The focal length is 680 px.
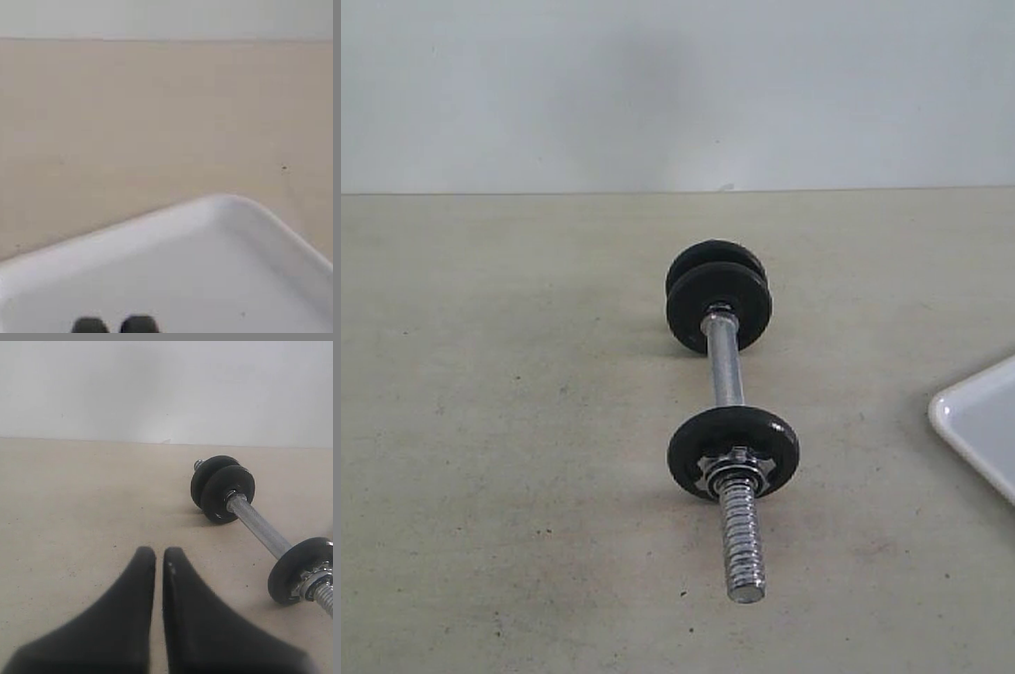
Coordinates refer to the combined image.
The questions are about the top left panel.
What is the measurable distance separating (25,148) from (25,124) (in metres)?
0.034

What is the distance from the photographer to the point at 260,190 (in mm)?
469

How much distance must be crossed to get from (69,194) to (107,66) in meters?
0.196

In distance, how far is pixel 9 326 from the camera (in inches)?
13.97

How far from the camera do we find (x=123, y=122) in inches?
21.13

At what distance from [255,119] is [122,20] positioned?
0.603 feet

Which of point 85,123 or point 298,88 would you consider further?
point 298,88

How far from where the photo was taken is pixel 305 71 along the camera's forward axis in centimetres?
62.2

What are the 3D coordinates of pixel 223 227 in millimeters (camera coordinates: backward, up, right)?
(-431, -38, 36)

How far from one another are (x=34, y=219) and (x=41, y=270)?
0.052 m

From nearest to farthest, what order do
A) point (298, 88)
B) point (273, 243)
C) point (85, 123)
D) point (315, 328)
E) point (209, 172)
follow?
point (315, 328) < point (273, 243) < point (209, 172) < point (85, 123) < point (298, 88)

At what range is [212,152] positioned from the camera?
50.4 centimetres

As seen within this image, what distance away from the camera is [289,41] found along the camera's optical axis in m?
0.675

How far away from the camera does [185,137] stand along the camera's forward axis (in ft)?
1.709

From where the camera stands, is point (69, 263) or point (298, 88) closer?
point (69, 263)

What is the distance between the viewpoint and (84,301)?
37.3 cm

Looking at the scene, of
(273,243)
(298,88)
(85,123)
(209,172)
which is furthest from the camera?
(298,88)

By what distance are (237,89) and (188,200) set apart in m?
0.167

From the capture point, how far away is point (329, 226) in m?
0.441

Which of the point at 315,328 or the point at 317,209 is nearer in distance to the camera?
the point at 315,328

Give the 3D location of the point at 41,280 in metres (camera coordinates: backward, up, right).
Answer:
(-0.384, -0.065, -0.071)

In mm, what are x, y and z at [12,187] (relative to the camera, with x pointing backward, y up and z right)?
(-457, -14, -104)

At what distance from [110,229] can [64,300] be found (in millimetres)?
59
